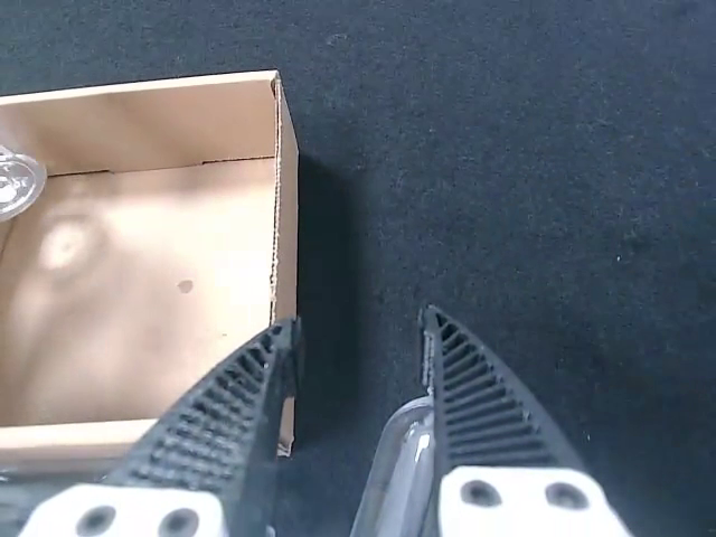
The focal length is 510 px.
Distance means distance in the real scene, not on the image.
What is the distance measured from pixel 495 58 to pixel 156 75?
194 mm

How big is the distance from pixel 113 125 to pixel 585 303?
22.1cm

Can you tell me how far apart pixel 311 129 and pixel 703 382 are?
0.205m

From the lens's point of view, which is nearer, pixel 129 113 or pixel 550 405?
pixel 550 405

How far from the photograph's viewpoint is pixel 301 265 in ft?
0.754

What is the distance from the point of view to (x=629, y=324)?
0.656ft

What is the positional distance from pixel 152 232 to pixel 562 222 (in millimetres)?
191

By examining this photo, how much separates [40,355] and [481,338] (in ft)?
0.629

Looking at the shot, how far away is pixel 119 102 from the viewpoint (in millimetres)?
223

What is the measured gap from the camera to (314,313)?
218mm

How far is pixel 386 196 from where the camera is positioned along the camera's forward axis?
241mm

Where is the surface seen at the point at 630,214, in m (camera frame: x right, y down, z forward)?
(0.121, -0.021, 0.221)

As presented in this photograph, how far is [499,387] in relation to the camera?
102 millimetres

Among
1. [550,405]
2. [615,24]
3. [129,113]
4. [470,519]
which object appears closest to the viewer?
[470,519]

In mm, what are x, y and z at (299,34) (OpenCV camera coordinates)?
(-31, -135, 301)

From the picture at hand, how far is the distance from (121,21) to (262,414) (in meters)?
0.324

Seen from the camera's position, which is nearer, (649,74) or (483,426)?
(483,426)

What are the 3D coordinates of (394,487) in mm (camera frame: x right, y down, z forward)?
(15, 76, 172)

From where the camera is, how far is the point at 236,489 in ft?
0.266

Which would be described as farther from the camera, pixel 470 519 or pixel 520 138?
pixel 520 138

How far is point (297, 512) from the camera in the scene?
184mm

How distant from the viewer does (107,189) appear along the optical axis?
26.3 centimetres

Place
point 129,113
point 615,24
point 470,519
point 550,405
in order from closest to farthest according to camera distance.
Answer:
point 470,519 → point 550,405 → point 129,113 → point 615,24
